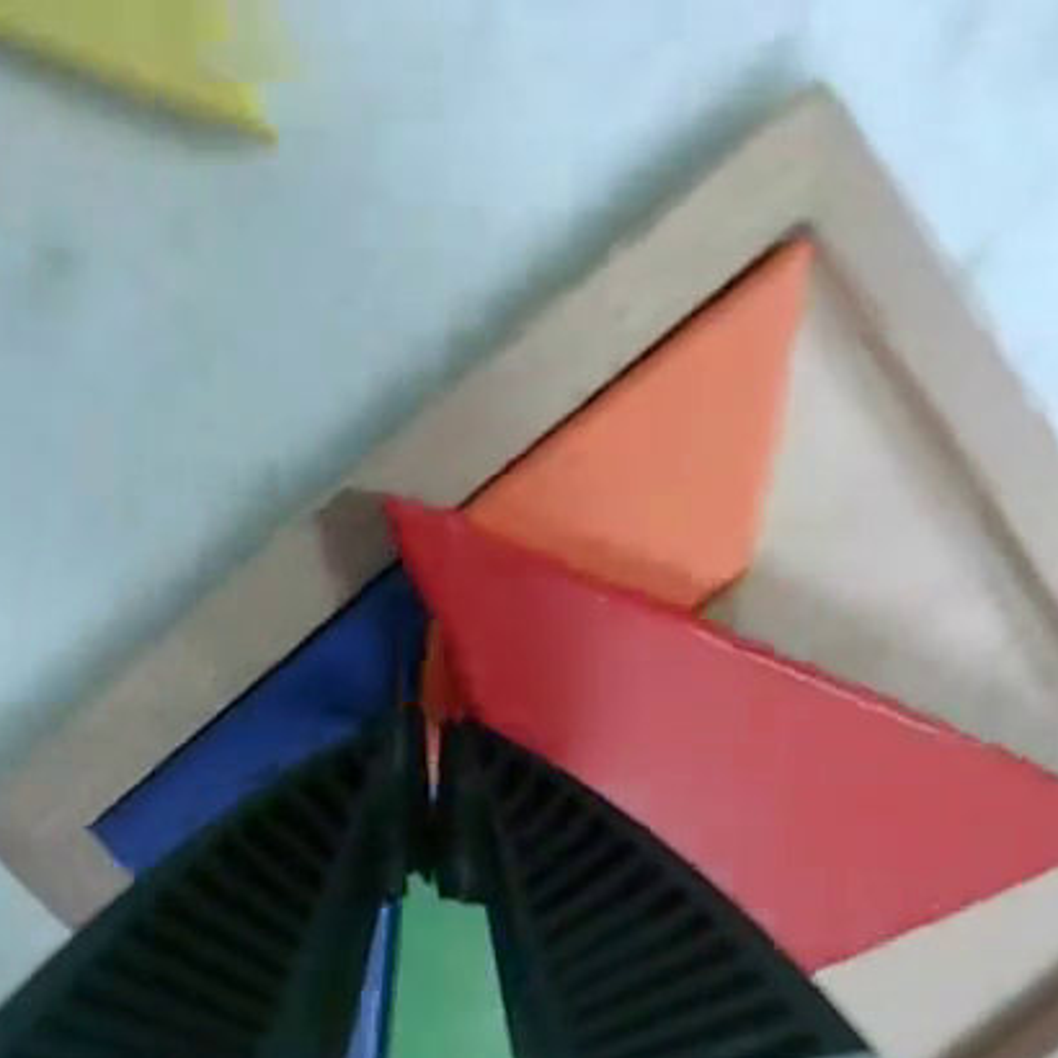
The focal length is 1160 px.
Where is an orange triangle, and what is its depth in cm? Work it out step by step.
Pixel: (643, 491)
Endpoints: (631, 370), (758, 523)
Size in pixels = √((758 - 631)² + (523 - 370)²) = 199 px
True size ≈ 2.5 cm
Depth = focal length × true size / size in pixels = 1160 × 2.5 / 199 = 14.6 cm
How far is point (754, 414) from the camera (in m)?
0.14
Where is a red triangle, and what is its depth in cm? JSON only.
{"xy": [850, 819], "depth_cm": 15.3}
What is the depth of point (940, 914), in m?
0.16
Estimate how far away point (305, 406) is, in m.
0.14
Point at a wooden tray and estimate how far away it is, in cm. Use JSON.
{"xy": [940, 561], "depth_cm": 15.3}
